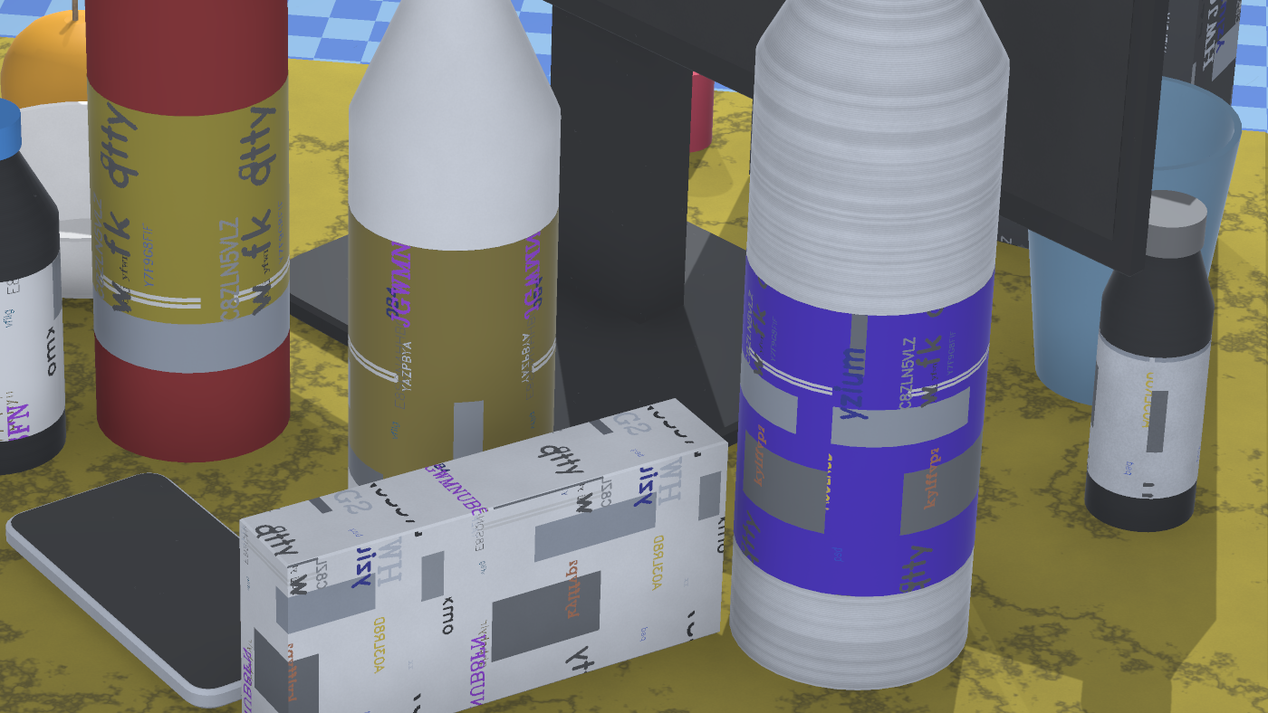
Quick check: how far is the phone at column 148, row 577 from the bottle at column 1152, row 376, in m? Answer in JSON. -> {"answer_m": 0.38}
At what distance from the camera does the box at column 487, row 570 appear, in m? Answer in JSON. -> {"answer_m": 1.73}
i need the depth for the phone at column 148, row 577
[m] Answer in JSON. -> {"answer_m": 1.81}
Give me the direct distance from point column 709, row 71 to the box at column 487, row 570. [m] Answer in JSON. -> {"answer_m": 0.26}
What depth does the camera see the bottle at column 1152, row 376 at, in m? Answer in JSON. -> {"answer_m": 1.84}
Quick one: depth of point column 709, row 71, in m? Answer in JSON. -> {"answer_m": 1.88}
